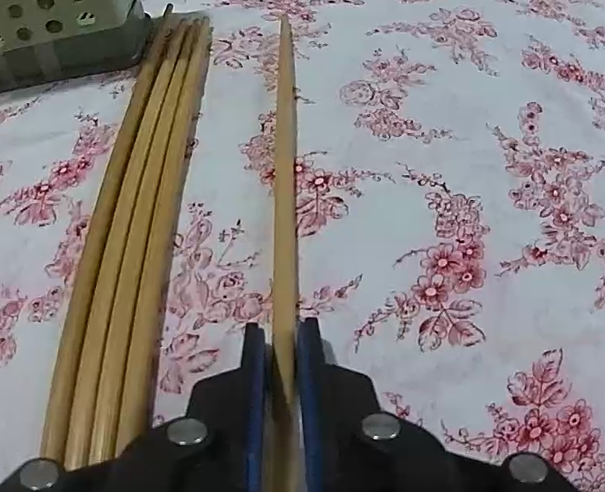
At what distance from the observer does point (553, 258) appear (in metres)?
0.15

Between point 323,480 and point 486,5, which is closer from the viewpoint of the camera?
point 323,480

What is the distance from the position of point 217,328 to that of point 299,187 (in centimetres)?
6.0

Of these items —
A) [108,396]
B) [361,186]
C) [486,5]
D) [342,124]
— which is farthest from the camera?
[486,5]

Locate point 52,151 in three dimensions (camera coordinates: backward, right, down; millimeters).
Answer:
(-189, -110, -41)

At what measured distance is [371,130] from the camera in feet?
0.62

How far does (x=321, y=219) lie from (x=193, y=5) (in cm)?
18.6

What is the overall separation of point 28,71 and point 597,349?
285mm

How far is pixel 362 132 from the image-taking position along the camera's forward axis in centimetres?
18.8

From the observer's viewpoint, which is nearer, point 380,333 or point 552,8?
point 380,333

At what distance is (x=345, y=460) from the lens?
0.07 m

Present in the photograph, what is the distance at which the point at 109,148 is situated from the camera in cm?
18.8

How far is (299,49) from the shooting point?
22.7 centimetres

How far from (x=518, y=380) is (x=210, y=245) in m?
0.10

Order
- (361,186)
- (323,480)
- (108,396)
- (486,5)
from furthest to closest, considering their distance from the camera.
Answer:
(486,5) > (361,186) > (108,396) > (323,480)

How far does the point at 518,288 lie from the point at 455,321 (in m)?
0.03

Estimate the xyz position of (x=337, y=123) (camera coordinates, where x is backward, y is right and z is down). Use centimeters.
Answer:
(-19.2, 1.5, -5.0)

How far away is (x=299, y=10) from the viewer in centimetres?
25.3

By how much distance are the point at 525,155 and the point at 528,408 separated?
0.344ft

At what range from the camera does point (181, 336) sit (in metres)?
0.14

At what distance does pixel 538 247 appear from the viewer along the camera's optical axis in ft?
0.50

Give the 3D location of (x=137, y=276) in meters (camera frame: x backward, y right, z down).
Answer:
(-0.144, -0.051, 0.010)

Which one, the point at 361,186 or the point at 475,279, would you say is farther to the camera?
the point at 361,186
